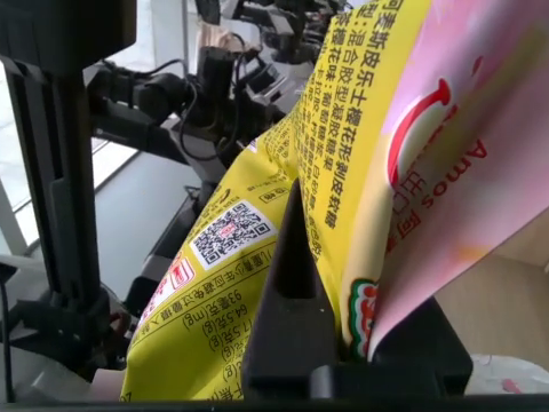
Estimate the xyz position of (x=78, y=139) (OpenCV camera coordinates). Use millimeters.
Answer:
(-154, -53, 302)

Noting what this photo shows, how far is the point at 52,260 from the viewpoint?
0.397 m

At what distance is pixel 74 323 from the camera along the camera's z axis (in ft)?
1.456

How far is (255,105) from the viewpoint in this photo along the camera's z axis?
0.617m

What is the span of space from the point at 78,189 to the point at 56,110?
0.247 ft

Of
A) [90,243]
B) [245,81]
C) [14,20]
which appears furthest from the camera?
[245,81]

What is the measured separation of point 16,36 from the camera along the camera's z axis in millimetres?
238

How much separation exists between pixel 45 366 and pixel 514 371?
2.227 ft

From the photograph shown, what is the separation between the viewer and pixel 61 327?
0.457 meters

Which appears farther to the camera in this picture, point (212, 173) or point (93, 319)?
point (212, 173)

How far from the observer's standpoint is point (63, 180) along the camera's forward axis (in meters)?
0.323

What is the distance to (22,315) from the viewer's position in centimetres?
47.5

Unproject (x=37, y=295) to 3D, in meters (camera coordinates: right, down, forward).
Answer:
(-0.287, 0.109, 0.466)

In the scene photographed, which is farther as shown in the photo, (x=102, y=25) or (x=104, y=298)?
(x=104, y=298)

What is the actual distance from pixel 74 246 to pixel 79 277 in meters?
0.049

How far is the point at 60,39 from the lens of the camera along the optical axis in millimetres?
236

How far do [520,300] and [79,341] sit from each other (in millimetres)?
848

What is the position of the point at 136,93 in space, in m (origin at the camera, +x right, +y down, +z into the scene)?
(-0.230, -0.188, 0.635)

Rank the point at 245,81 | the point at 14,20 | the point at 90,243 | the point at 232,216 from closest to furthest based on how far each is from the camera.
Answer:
1. the point at 232,216
2. the point at 14,20
3. the point at 90,243
4. the point at 245,81

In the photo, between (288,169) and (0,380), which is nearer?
(288,169)

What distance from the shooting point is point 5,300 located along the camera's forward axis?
0.490 meters

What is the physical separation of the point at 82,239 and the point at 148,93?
33.9cm

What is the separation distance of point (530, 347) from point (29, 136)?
2.829 feet
